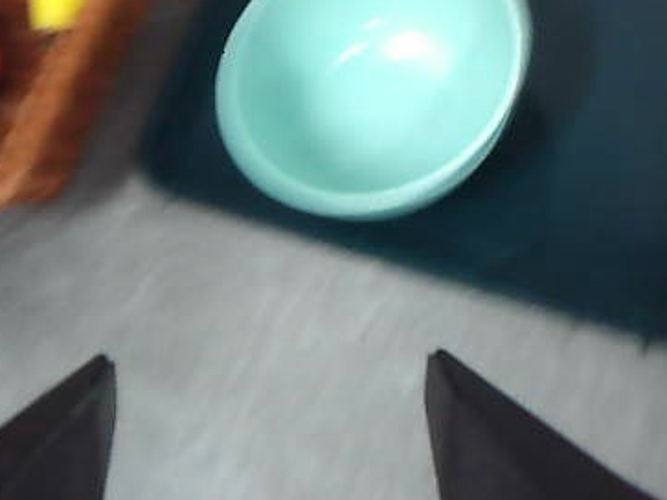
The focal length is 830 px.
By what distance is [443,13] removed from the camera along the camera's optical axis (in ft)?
1.13

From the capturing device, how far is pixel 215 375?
361 millimetres

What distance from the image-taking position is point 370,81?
37.7 cm

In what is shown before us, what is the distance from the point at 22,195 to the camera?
38.9 cm

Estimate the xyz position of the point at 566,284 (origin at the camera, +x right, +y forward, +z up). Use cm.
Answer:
(8.8, 32.5, -1.2)

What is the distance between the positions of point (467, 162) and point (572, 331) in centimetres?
8.0

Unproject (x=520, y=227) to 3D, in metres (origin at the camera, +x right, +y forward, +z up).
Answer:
(0.074, 0.338, 0.010)

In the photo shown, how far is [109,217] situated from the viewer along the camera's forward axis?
40.3 centimetres

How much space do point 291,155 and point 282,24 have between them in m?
0.06

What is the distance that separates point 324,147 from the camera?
1.190 feet

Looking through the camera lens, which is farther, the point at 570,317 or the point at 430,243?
the point at 430,243

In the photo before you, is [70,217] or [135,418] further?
[70,217]

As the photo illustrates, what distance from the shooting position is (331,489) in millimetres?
333

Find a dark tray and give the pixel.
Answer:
(656, 111)

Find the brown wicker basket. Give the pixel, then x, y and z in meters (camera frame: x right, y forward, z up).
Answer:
[61,102], at (-0.122, 0.361, 0.066)

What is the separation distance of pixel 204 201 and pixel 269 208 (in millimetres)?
33

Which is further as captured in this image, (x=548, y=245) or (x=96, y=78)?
(x=96, y=78)

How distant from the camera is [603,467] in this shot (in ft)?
0.30

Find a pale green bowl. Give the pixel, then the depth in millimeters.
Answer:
(375, 68), 377 millimeters

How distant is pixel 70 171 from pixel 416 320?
195 millimetres
